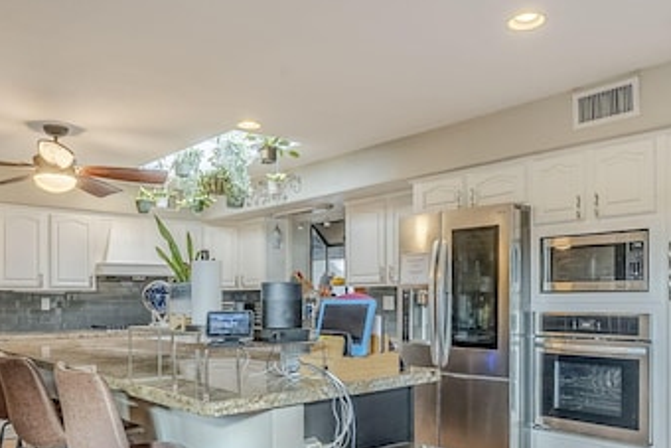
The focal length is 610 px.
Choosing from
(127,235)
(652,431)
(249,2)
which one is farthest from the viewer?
(127,235)

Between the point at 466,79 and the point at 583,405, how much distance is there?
6.50ft

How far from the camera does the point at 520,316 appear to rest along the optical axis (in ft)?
12.1

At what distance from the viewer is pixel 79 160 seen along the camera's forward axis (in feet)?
17.3

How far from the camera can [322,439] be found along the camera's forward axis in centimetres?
207

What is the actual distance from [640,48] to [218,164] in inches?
121

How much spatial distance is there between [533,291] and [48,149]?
10.6 feet

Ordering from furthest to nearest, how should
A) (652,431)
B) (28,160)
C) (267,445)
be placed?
(28,160)
(652,431)
(267,445)

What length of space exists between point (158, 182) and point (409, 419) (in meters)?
2.58

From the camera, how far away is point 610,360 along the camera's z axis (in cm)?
335

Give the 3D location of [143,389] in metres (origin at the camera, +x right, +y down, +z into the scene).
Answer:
(-0.63, 0.55, 1.98)

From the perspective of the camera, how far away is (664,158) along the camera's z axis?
3283mm

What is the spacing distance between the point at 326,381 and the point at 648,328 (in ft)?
6.80

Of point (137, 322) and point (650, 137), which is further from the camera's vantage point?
point (137, 322)

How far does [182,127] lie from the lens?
4377 millimetres

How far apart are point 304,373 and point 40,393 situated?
944mm

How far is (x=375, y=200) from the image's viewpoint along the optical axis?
5.35 meters

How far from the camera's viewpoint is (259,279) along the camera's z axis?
22.5 ft

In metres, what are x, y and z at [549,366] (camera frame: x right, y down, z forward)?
(1.29, 0.86, 3.62)

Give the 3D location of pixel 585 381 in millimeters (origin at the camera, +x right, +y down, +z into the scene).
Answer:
(1449, 920, 3464)

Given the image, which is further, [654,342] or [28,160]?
[28,160]

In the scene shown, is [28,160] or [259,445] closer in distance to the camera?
[259,445]

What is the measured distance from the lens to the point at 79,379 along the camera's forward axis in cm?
175
